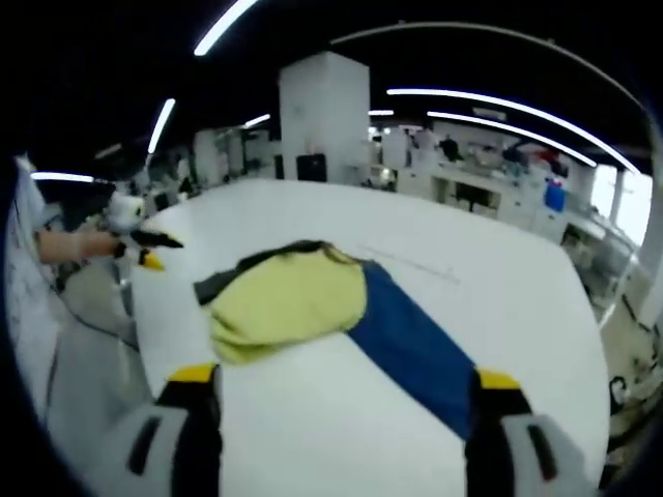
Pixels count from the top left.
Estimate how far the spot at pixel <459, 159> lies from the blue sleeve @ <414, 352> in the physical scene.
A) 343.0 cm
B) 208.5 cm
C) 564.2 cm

C

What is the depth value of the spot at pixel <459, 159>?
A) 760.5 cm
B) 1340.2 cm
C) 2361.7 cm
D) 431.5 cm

D

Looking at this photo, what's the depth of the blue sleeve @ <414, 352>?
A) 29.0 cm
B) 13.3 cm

A

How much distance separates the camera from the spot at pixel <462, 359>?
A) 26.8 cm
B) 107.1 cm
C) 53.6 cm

A

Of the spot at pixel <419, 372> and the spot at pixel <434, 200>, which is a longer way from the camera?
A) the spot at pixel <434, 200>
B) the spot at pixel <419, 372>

A

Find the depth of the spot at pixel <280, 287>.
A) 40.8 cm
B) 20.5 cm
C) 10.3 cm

A

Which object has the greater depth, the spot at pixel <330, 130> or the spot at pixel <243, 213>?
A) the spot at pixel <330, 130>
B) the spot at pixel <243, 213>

A

